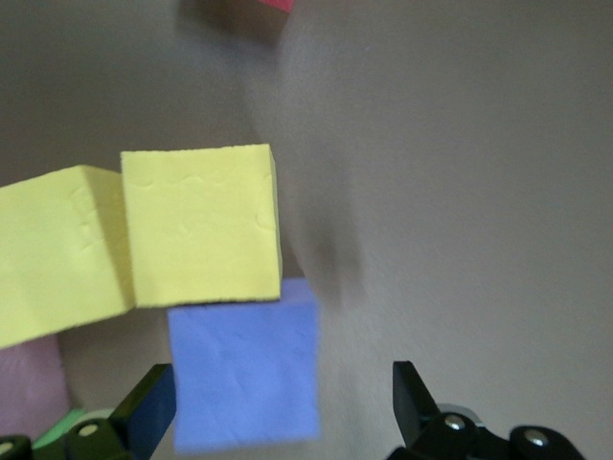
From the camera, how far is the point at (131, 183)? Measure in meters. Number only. 0.149
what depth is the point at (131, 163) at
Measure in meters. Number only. 0.149
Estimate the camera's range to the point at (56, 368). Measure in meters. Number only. 0.205
